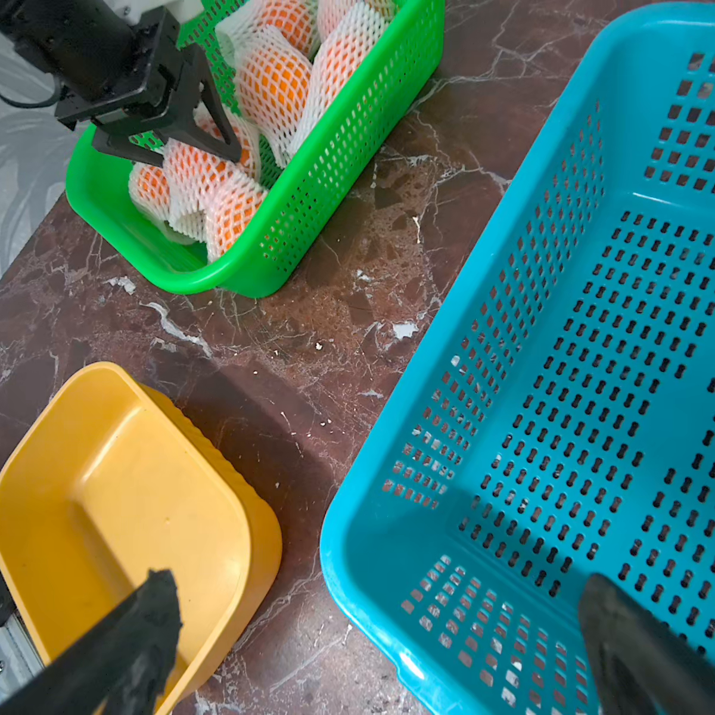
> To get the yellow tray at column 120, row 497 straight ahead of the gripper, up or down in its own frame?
down
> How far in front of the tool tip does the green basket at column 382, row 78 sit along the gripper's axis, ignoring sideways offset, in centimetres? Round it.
32
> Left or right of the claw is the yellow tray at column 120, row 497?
left
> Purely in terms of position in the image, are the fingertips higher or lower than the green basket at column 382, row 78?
lower
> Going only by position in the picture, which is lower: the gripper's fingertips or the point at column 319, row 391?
the gripper's fingertips
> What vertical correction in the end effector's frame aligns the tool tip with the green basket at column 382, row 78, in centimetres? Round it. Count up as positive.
13
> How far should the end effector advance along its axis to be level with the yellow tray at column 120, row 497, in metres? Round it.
0.21
